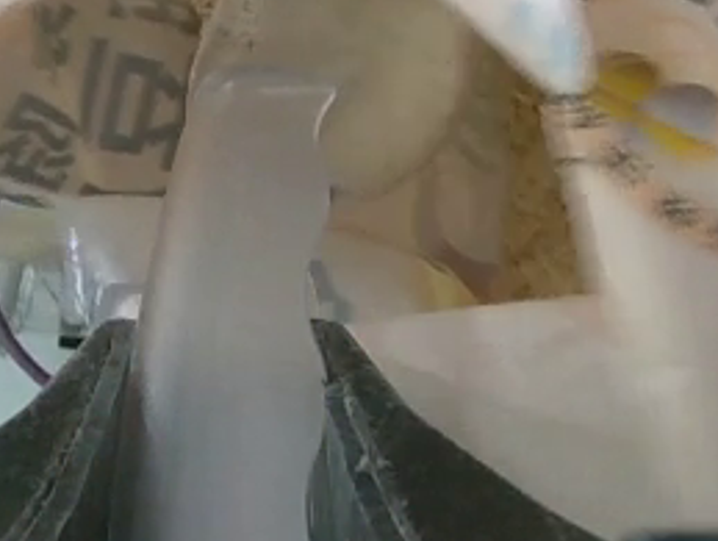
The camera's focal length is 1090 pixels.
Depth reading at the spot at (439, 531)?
8.1 centimeters
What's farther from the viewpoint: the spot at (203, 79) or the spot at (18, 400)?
The spot at (18, 400)
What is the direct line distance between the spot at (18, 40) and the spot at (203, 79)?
2.8 centimeters
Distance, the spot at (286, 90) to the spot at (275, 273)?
3.6 centimeters
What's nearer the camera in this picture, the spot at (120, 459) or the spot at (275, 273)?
The spot at (120, 459)
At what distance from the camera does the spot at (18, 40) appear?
15.2 centimeters
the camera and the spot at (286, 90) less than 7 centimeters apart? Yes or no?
No
